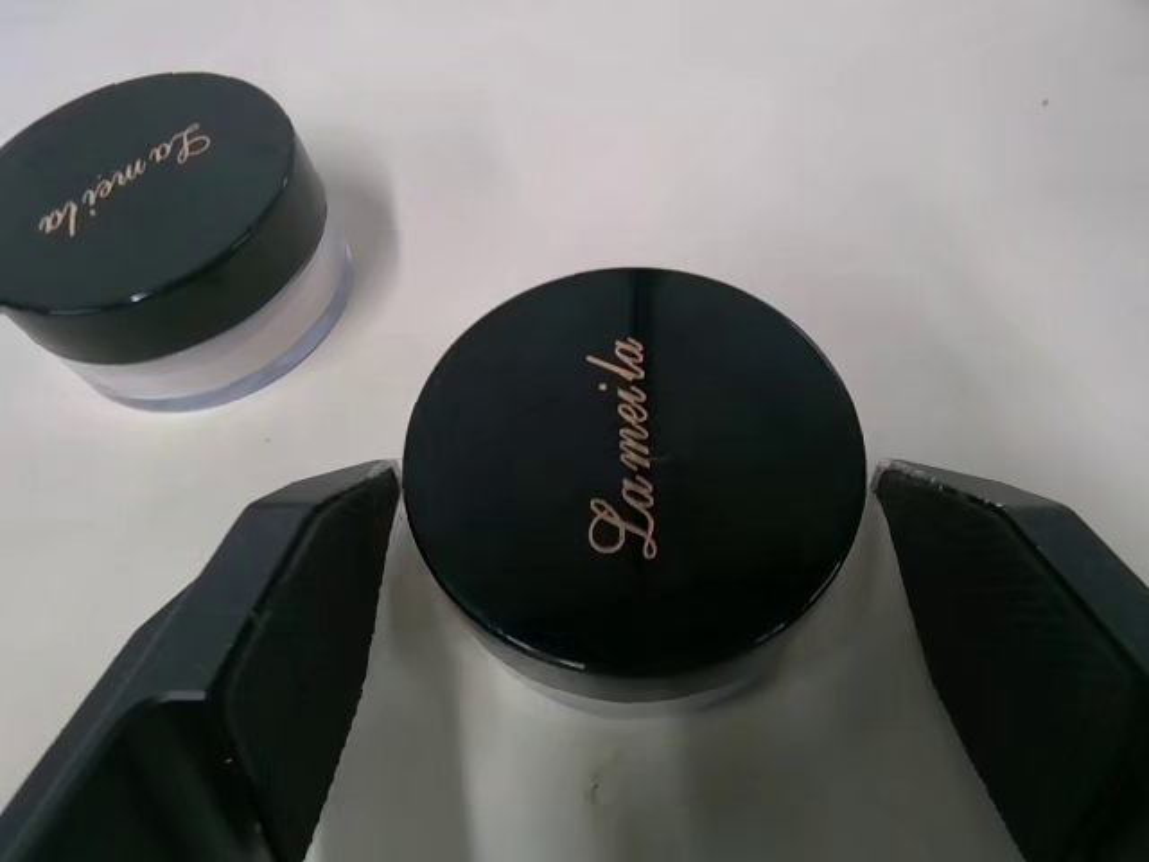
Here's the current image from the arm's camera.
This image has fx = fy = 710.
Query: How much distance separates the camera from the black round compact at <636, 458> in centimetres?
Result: approximately 8.0 cm
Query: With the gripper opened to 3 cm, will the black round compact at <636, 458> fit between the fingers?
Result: no
